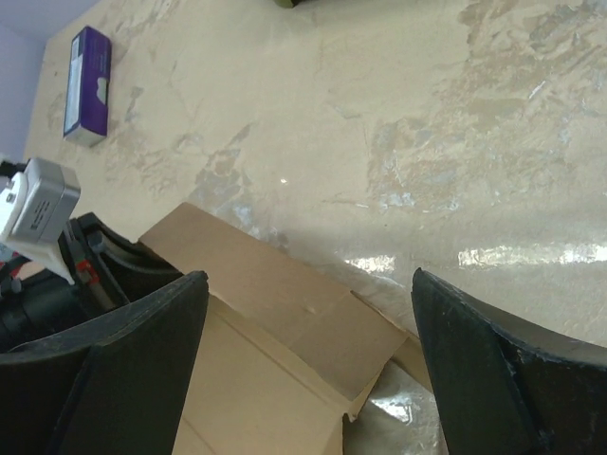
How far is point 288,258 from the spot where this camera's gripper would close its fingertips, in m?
0.09

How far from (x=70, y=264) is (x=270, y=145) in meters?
0.21

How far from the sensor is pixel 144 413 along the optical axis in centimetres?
9.4

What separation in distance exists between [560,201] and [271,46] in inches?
12.74

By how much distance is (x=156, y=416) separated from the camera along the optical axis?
101 millimetres

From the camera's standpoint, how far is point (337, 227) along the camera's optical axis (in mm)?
321

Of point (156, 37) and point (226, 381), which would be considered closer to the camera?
point (226, 381)

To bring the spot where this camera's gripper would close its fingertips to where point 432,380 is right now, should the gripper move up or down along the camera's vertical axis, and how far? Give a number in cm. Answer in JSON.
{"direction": "down", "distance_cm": 3.1}

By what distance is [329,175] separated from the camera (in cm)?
33.5

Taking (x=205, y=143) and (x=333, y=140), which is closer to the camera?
(x=333, y=140)

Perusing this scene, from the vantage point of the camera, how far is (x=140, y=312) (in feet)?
0.32

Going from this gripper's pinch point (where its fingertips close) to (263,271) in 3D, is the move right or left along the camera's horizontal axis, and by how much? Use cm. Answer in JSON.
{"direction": "left", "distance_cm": 2.8}

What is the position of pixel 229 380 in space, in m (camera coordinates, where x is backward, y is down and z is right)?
(-0.330, 0.131, -0.073)

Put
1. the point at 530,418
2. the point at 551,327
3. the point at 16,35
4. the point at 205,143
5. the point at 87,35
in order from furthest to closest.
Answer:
the point at 16,35 > the point at 87,35 > the point at 205,143 > the point at 551,327 > the point at 530,418

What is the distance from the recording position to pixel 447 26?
304 mm

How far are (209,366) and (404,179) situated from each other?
0.24m

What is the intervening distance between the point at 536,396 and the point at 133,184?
1.705 feet

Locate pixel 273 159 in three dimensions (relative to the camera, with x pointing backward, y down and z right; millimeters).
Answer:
(-374, -74, -38)

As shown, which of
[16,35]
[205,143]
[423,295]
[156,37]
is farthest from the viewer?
[16,35]

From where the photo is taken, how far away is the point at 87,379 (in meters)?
0.07

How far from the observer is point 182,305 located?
12.1 cm

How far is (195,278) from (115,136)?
50.3cm

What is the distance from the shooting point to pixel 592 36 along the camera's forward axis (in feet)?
0.81

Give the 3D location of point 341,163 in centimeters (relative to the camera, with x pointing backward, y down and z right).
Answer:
(-33.1, -6.2, 2.7)

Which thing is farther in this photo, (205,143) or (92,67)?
(92,67)

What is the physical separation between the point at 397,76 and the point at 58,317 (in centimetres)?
32.2

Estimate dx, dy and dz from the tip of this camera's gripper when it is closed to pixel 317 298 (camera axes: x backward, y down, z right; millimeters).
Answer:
(-59, 18, 5)
